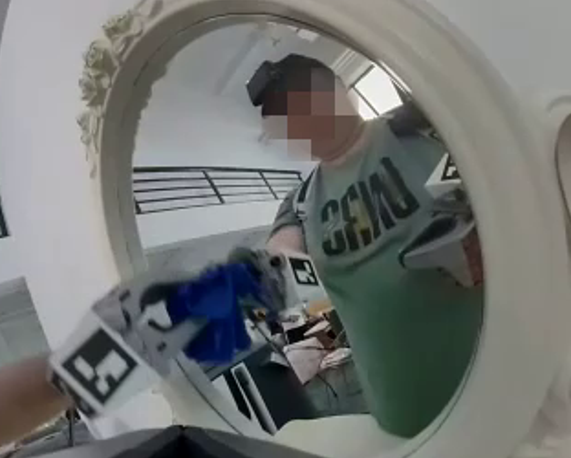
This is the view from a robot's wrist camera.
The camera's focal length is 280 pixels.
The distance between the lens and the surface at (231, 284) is 29.4cm.
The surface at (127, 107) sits 35.2cm from the camera.
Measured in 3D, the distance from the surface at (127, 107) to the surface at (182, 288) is 27.9cm.
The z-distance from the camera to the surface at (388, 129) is 59.5cm.
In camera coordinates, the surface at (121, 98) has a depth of 34.1cm.
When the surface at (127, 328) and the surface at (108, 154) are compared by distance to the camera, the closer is the surface at (127, 328).
